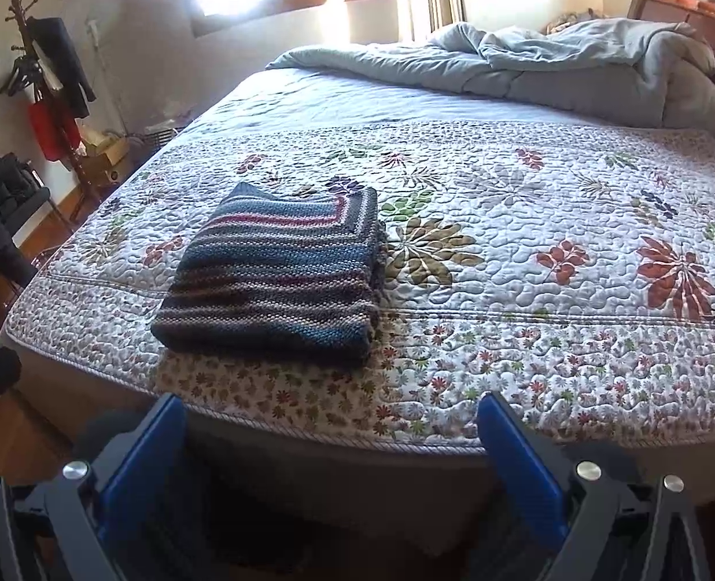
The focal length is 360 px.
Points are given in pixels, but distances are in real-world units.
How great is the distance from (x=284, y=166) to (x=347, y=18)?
1.709 metres

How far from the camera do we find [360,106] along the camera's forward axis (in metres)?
1.016

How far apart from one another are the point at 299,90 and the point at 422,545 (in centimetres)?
144.6

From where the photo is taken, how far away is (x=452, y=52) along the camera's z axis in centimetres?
110.9

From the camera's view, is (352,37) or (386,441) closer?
(386,441)

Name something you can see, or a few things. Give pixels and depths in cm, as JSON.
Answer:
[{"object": "floral quilt", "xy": [591, 279], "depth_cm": 38.2}, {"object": "striped knitted garment", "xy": [273, 285], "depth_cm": 36.2}]

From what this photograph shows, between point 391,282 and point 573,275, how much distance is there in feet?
0.774

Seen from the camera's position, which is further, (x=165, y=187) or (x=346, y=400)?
(x=165, y=187)

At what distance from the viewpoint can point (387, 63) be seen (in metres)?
1.120

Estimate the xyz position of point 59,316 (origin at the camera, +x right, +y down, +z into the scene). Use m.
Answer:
(-0.508, 0.041, 0.450)

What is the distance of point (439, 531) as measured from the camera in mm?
406

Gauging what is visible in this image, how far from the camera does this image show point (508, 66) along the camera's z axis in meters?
0.856

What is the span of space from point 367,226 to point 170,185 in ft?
1.926

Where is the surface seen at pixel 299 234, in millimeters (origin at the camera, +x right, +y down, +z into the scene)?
(-67, -66, 408)

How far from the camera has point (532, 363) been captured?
0.326 m

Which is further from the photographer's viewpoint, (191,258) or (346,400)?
(191,258)

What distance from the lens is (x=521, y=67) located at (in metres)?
0.832

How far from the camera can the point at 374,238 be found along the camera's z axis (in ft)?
1.308
